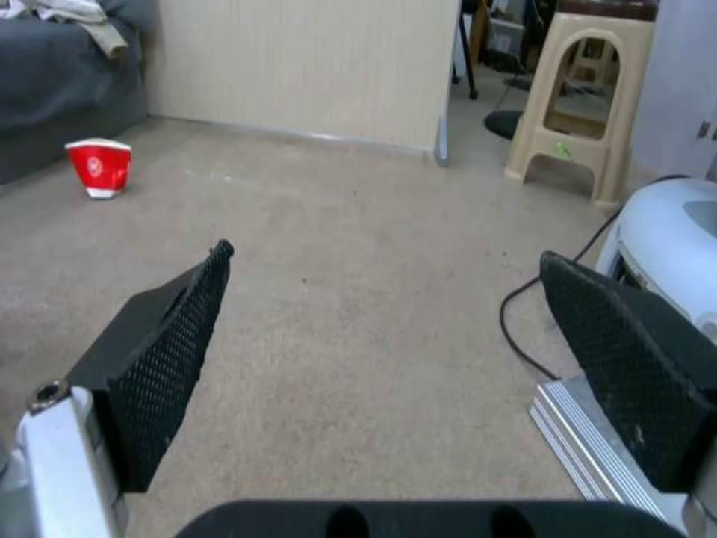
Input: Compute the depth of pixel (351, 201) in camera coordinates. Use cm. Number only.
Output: 106.3
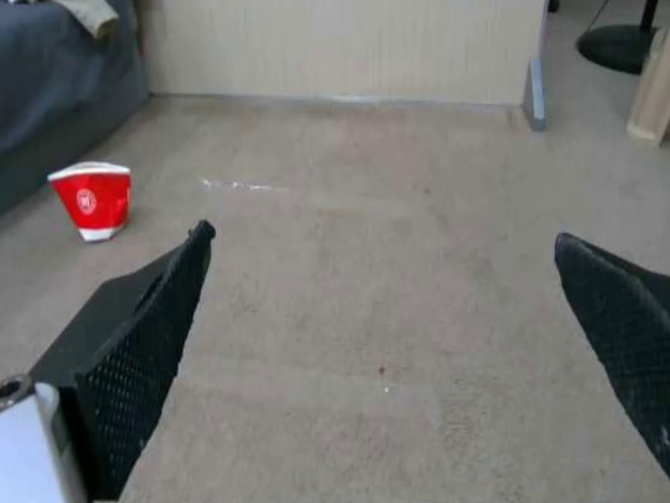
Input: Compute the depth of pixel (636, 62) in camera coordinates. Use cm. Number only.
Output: 129.8
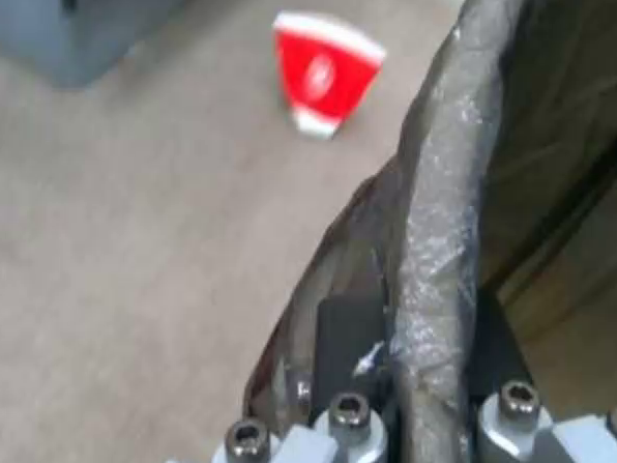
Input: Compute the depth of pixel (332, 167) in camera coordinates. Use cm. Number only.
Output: 72.5
